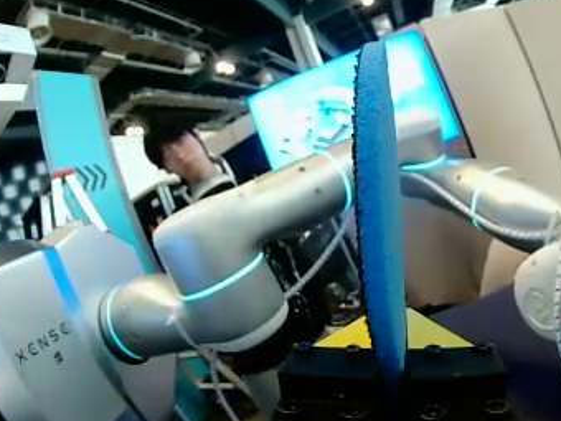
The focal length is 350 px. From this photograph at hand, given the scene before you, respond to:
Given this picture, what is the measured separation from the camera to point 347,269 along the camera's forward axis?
2.309 metres

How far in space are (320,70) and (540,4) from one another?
154.1cm

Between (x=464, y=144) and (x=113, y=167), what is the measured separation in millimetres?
2459

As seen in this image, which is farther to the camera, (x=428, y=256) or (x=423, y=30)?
(x=428, y=256)

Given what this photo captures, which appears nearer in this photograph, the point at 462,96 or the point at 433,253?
the point at 462,96

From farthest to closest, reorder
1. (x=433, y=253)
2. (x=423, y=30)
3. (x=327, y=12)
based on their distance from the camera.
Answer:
(x=327, y=12)
(x=433, y=253)
(x=423, y=30)

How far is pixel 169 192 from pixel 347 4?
476.3cm

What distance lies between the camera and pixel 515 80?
163.3 cm

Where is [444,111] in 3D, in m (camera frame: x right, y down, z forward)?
(0.849, -0.529, 1.633)

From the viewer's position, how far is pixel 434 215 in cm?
186.1

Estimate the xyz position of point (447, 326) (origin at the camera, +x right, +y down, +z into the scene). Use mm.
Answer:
(444, 334, 850)

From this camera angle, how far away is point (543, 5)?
1.472m

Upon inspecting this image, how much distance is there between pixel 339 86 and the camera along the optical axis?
177.0 cm

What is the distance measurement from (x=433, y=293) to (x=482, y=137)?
3.386 ft

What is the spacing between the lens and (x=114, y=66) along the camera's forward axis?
527.1 cm

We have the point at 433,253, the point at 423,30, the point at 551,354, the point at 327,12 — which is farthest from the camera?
the point at 327,12

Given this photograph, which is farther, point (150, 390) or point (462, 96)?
point (462, 96)

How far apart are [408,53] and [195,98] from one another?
228.94 inches

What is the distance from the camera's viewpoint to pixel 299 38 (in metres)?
5.737

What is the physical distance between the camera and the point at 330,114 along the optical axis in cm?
181.7

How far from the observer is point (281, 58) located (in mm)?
6574

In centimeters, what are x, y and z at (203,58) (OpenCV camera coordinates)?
(-166.3, -283.3, 625.9)

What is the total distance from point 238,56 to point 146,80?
184.3cm
